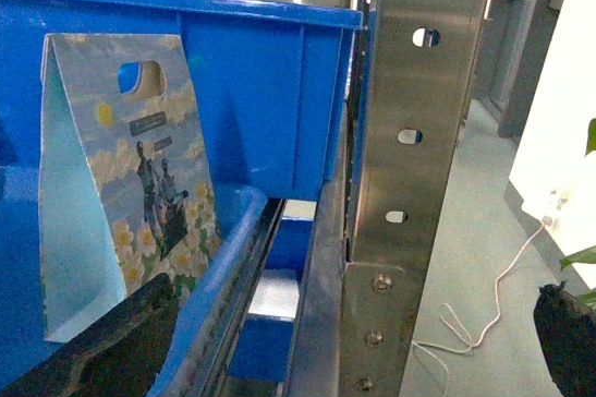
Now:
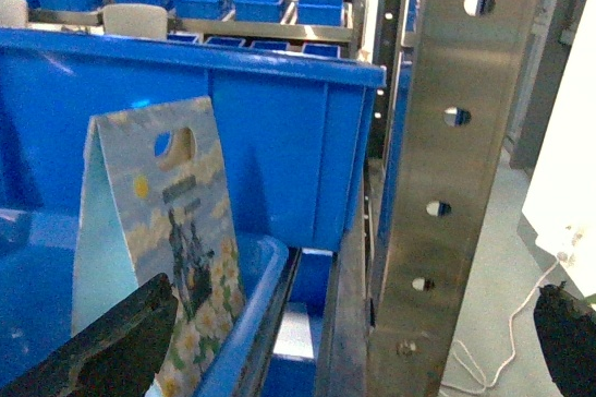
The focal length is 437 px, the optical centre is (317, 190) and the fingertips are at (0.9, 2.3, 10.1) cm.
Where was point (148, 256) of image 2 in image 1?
[115, 185]
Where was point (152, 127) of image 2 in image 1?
[115, 55]
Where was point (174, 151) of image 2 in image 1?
[143, 87]
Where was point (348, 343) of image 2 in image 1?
[323, 282]
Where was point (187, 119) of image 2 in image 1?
[155, 53]
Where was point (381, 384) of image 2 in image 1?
[358, 320]
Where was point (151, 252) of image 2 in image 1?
[119, 182]
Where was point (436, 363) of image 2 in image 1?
[412, 298]
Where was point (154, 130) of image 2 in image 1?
[117, 58]
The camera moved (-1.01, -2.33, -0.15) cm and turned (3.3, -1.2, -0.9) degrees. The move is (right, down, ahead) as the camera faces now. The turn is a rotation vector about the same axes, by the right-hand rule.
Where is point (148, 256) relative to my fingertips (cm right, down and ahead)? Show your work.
Match in image 1: (115, 185)
Lens distortion: small
Without the rotation = (115, 185) rotated by (-3.3, 1.2, 0.9) degrees = (126, 207)
Shift in y = 207 - 256 = -49 px
Pixels from centre = 207 - 190 = 17 px
Depth = (focal length * move down - pixels from centre * move ahead) / shift = (437 * (-2.33) - 17 * (-0.15)) / (-49) = (-1018.21 - (-2.55)) / (-49) = -1015.66 / (-49) = 20.7 cm
Right of the camera = (x - centre x) * depth / focal length = (148 - 317) * 20.7 / 437 = -8.0 cm
Down from the camera = (y - centre y) * depth / focal length = (256 - 190) * 20.7 / 437 = 3.1 cm
Offset = (right, down, depth) - fingertips = (-8.0, 3.1, 20.7) - (0.9, 2.3, 10.1) = (-8.9, 0.8, 10.6) cm
If I closed now, would that point be between the fingertips? no
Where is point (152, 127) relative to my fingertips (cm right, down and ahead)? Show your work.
Match in image 1: (115, 55)
Lens distortion: small
Without the rotation = (115, 55) rotated by (-3.3, 1.2, 0.9) degrees = (131, 80)
Shift in y = 80 - 127 = -47 px
Pixels from centre = 80 - 190 = -110 px
Depth = (focal length * move down - pixels from centre * move ahead) / shift = (437 * (-2.33) - (-110) * (-0.15)) / (-47) = (-1018.21 - 16.5) / (-47) = -1034.71 / (-47) = 22.0 cm
Right of the camera = (x - centre x) * depth / focal length = (152 - 317) * 22.0 / 437 = -8.3 cm
Down from the camera = (y - centre y) * depth / focal length = (127 - 190) * 22.0 / 437 = -3.2 cm
Offset = (right, down, depth) - fingertips = (-8.3, -3.2, 22.0) - (0.9, 2.3, 10.1) = (-9.2, -5.5, 11.9) cm
If I closed now, would that point be between the fingertips? no
